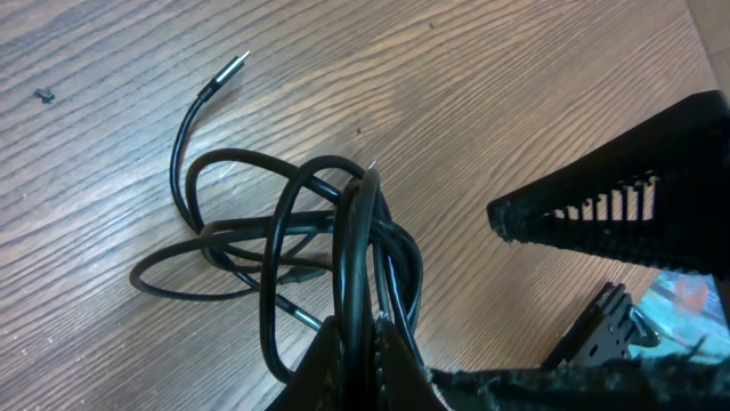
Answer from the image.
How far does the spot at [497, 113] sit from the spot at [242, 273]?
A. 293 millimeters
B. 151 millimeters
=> A. 293 millimeters
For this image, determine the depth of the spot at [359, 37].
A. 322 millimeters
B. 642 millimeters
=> A. 322 millimeters
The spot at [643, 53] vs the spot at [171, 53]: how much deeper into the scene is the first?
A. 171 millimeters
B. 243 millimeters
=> B. 243 millimeters
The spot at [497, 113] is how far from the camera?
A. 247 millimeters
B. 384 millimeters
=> B. 384 millimeters
